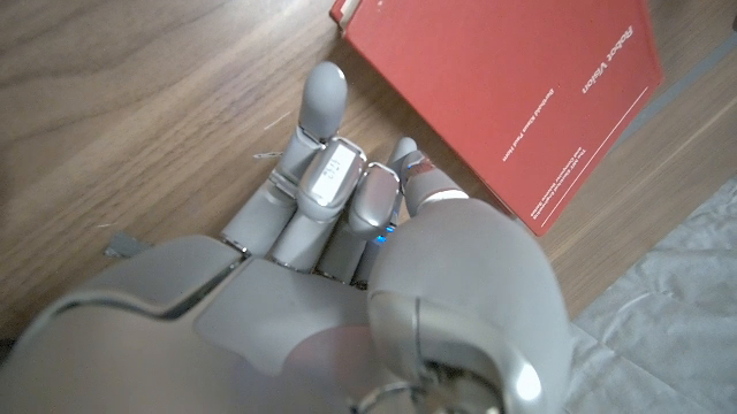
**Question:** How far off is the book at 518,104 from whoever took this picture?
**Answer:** 6.7 inches.

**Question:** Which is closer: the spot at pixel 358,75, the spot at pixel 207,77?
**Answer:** The spot at pixel 207,77.

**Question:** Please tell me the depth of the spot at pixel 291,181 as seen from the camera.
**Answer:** 3.9 inches.

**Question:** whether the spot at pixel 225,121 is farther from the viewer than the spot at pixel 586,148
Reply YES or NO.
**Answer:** NO.

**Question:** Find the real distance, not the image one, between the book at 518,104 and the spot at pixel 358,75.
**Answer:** 4.3 inches.

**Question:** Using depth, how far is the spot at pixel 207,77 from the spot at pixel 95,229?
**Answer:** 4.0 inches.

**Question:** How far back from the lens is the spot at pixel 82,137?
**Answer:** 5.0 inches.

